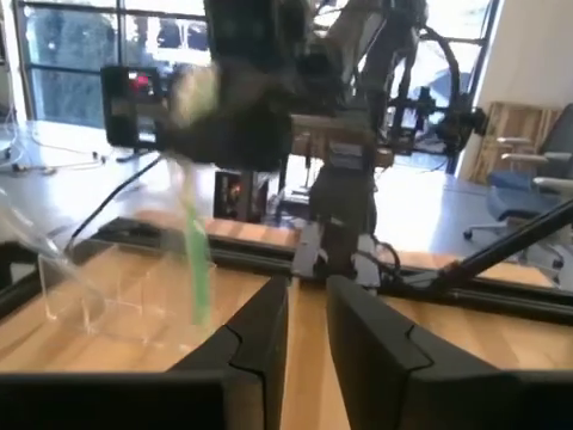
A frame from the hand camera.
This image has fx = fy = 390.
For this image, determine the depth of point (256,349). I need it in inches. 2.5 in from the camera.
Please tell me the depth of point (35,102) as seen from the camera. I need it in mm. Around 4447 mm.
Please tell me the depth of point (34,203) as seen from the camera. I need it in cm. Roughly 285.9 cm from the viewpoint.
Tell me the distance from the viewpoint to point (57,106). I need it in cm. The camera is 443.2 cm from point (57,106).
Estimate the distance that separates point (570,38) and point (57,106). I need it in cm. That's roughly 538.7 cm.
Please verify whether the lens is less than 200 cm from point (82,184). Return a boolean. false
